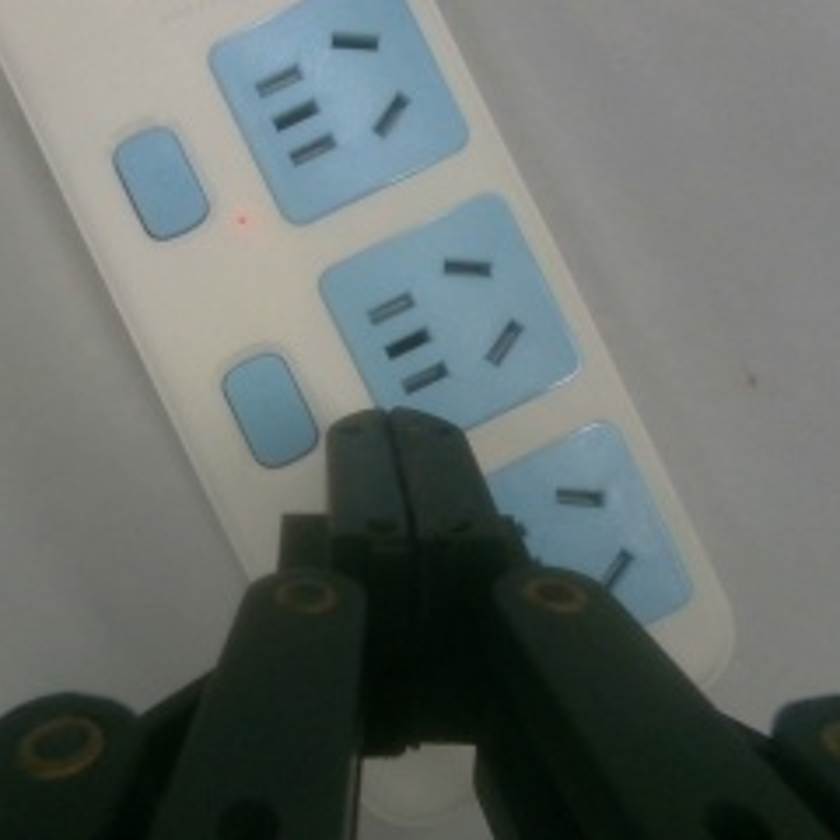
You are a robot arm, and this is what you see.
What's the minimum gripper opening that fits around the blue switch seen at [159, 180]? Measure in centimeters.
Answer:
I'd say 1 cm.
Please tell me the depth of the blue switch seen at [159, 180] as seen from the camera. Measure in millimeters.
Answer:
Approximately 126 mm.
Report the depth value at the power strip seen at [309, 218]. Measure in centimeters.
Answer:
Around 13 cm.
